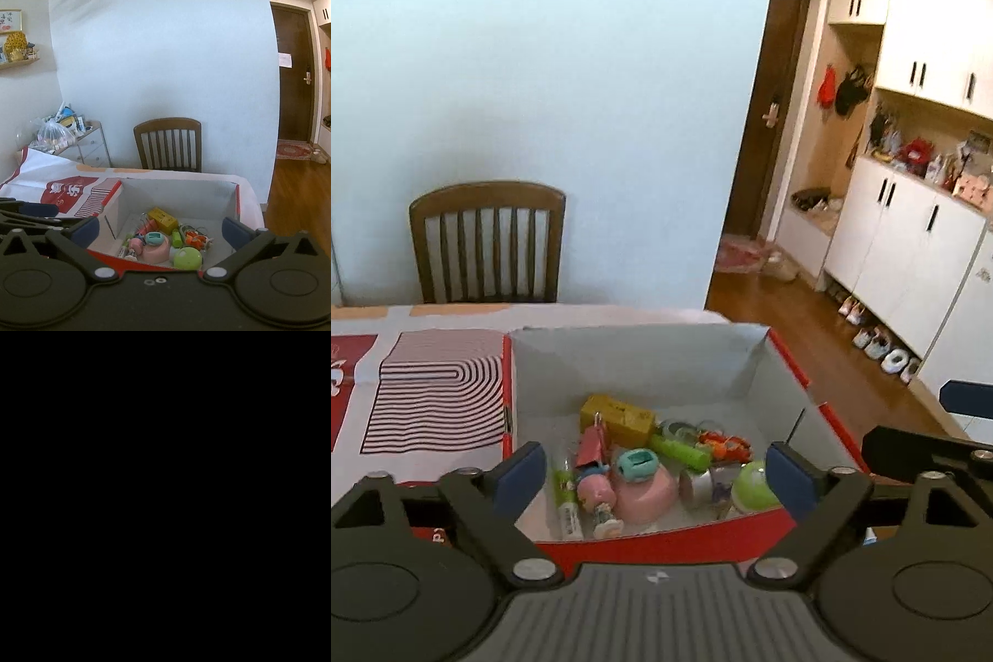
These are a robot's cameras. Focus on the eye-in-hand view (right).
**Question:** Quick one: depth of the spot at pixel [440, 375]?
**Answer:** Its depth is about 17.2 inches.

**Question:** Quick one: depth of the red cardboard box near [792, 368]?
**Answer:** Its depth is about 15.9 inches.

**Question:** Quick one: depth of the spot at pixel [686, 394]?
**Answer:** Its depth is about 18.6 inches.

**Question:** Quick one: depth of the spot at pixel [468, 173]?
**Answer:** Its depth is about 40.6 inches.

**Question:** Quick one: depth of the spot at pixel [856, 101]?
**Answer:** Its depth is about 96.1 inches.

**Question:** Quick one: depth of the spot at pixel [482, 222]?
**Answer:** Its depth is about 44.2 inches.

